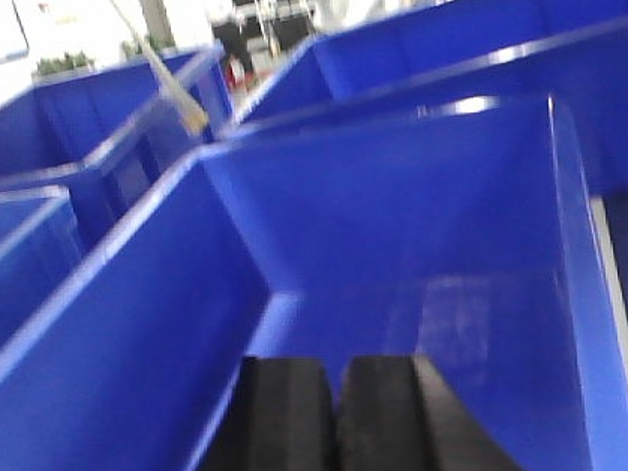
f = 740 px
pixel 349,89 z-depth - 104 cm.
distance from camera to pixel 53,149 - 119 cm.
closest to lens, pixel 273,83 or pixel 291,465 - Pixel 291,465.
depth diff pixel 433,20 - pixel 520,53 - 33 cm.
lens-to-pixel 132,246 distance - 58 cm.
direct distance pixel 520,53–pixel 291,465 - 62 cm.
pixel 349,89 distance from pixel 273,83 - 19 cm.
